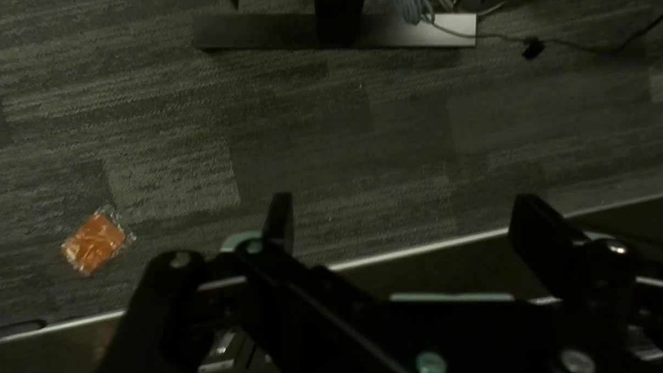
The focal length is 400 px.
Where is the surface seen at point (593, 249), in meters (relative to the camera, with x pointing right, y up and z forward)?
(0.075, -0.018, 0.115)

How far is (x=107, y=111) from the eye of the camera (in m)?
1.069

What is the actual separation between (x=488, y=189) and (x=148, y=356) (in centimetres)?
111.0

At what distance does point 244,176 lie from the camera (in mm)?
1075

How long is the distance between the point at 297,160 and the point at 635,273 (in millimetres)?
993

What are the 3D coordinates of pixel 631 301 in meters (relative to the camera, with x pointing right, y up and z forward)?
(0.066, -0.025, 0.088)

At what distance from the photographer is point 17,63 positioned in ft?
3.499

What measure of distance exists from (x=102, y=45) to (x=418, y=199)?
36.84 inches

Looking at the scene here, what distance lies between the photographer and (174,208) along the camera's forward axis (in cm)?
107.7

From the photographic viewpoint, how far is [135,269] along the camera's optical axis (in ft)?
3.545

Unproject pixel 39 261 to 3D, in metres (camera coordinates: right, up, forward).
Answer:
(-0.792, -0.205, 1.085)

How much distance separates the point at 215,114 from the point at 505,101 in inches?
30.51

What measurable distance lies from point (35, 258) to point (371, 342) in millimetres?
1307

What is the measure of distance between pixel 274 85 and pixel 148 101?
337 millimetres

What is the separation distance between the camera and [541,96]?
1.073 metres

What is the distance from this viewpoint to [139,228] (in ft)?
3.539

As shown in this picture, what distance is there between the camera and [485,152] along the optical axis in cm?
108.3

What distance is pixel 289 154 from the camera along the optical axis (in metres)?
1.076
